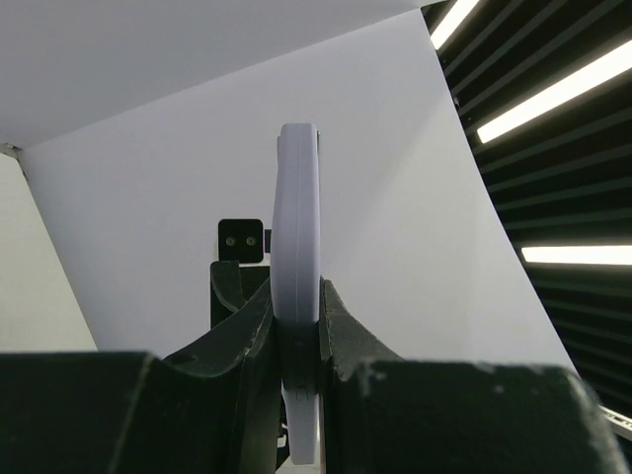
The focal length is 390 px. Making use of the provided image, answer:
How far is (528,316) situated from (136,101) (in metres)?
1.017

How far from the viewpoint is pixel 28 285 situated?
0.620 metres

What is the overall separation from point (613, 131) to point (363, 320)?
149.2 centimetres

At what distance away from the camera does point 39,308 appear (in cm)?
62.1

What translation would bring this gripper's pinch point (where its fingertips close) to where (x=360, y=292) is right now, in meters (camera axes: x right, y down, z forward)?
(0.110, 0.098, 0.724)

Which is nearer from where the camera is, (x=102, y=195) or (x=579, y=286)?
(x=102, y=195)

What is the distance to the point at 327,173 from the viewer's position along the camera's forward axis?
0.873 meters

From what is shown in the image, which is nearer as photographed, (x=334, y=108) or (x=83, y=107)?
(x=83, y=107)

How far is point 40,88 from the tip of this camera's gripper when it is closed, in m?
0.715

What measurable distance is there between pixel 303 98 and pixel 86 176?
0.493 m

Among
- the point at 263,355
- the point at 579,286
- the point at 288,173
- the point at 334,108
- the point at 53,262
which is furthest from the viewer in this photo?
the point at 579,286

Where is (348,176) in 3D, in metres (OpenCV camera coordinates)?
(0.077, -0.147, 0.881)

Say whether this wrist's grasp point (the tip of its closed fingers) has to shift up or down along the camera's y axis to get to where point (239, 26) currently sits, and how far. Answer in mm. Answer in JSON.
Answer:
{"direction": "up", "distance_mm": 404}

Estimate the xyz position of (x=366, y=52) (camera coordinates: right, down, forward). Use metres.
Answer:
(0.123, -0.438, 0.896)

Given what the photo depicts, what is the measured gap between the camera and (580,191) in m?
1.846

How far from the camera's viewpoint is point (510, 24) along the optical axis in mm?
2031

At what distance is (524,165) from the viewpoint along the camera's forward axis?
215.5cm

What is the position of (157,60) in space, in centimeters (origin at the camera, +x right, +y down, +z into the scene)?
(-28.2, -32.6, 69.3)

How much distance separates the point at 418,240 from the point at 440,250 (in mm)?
61

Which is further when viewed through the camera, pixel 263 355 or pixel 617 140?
pixel 617 140

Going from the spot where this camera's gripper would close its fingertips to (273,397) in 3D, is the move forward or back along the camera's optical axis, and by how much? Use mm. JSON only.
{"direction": "back", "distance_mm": 45}

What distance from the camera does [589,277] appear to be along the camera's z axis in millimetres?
2060

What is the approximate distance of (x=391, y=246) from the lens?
2.925 ft

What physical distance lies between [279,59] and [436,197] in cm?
48.0

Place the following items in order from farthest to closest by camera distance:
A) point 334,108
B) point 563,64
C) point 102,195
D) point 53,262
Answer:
point 563,64 → point 334,108 → point 102,195 → point 53,262

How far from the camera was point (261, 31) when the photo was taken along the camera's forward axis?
737 millimetres

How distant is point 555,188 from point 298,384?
7.575ft
